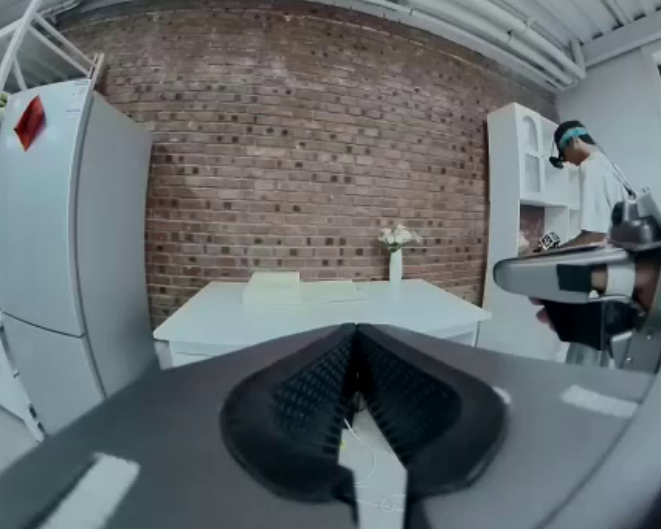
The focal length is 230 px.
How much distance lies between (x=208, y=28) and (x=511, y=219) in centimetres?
229.4

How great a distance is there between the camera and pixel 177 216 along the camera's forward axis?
113.0 cm

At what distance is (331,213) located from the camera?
1279 millimetres

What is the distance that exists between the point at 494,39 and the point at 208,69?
7.030 ft

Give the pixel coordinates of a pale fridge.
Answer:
[62,241]

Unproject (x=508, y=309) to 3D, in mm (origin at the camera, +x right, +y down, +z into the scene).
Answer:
(1305, 396, 1486)

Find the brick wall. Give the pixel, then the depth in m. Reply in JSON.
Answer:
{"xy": [304, 132], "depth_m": 1.154}

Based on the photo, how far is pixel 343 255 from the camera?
1.342 m

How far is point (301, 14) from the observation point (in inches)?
37.92

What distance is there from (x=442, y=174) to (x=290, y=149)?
100.2cm

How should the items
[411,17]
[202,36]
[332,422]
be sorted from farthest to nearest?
[411,17] > [202,36] > [332,422]

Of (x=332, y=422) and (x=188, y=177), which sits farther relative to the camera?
(x=188, y=177)

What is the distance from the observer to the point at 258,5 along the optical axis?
2.947 ft

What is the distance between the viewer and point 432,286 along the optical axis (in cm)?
126.9

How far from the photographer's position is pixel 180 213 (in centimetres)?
113.0

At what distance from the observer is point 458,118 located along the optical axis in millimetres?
1307

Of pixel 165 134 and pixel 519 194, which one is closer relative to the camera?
pixel 165 134

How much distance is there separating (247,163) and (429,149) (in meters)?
1.128

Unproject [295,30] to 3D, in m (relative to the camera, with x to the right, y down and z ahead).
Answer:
(-0.268, -1.398, 0.989)
